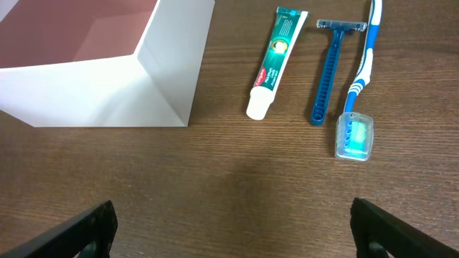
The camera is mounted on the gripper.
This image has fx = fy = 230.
1. Is the blue razor seen at (341, 27) at a distance of less than 5 inches from the tips of the gripper fingers?
no
2. What's the remaining forward stroke to the toothpaste tube? A rough figure will do.
approx. 8 inches
3. the move, not forward, that aims the claw at the toothpaste tube? A rough figure will do.
3 inches to the right, 3 inches up
